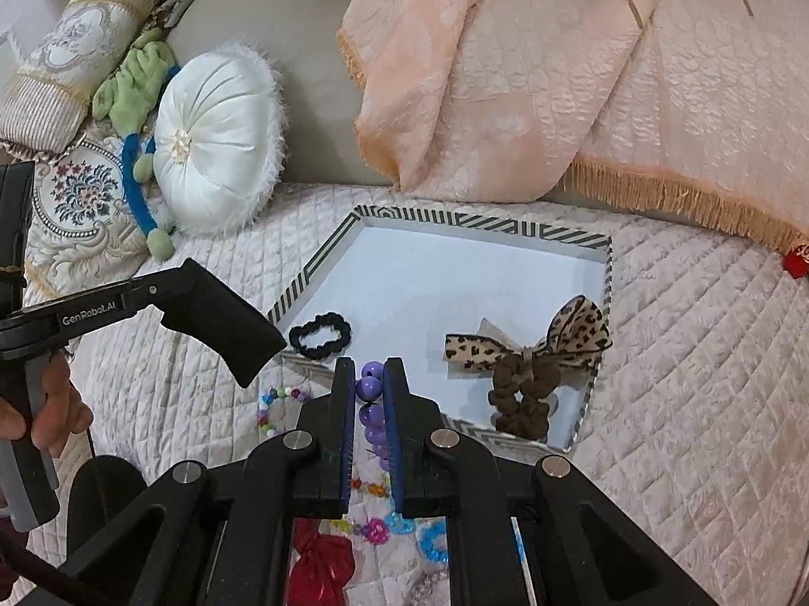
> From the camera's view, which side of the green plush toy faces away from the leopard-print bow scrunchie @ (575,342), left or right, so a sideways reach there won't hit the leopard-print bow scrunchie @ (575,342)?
Left.
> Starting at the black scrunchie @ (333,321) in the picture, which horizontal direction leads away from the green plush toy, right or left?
Right.
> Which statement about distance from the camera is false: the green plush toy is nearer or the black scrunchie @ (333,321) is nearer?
The green plush toy is nearer.
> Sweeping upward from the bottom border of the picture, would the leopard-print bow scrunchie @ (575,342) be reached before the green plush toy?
Yes.
